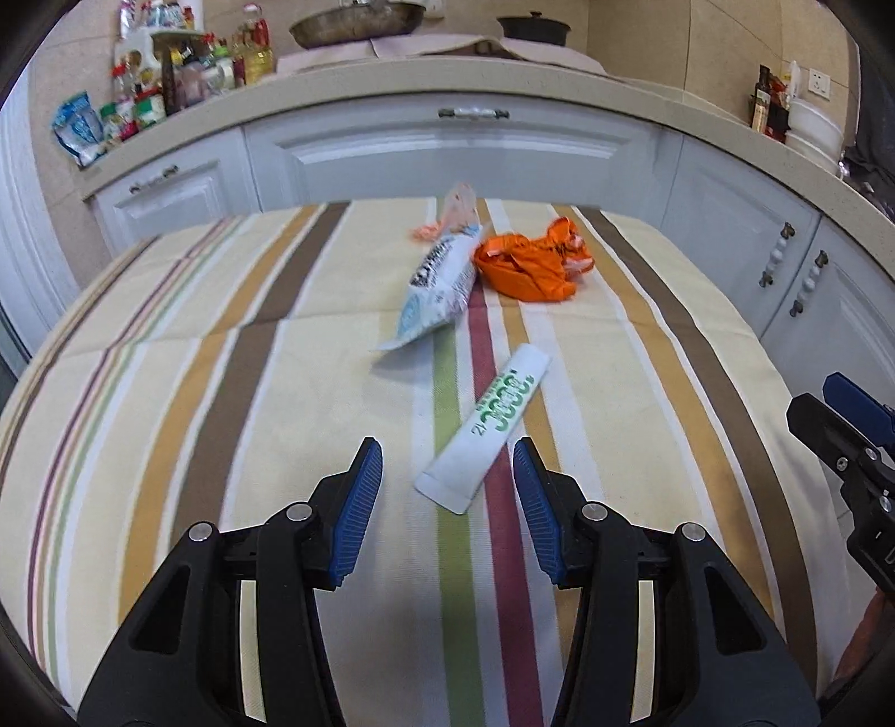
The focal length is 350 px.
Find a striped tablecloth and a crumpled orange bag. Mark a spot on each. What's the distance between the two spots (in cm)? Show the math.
Striped tablecloth: pixel (168, 392), depth: about 16.3 cm
Crumpled orange bag: pixel (532, 263), depth: about 20.3 cm
Difference across the image: about 24.0 cm
Depth difference = 20.3 - 16.3 = 4.0 cm
Straight-line distance = sqrt(difference across the image^2 + depth difference^2) = sqrt(24.0^2 + 4.0^2) = 24.3 cm
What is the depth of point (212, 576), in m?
0.052
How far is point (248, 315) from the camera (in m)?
0.211
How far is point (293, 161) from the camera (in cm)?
47.6
